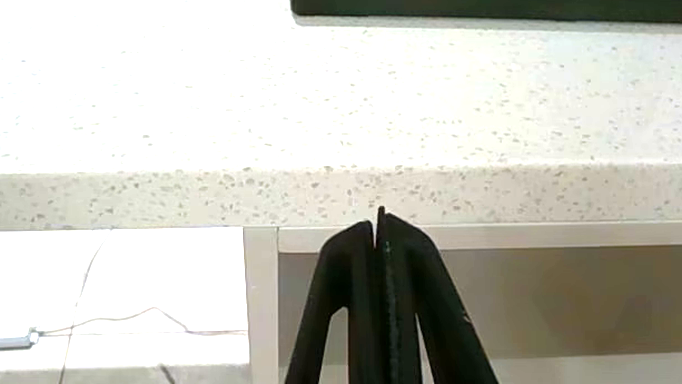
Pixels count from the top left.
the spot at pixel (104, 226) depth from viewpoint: 345 millimeters
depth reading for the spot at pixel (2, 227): 339 millimeters
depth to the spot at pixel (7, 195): 329 millimeters
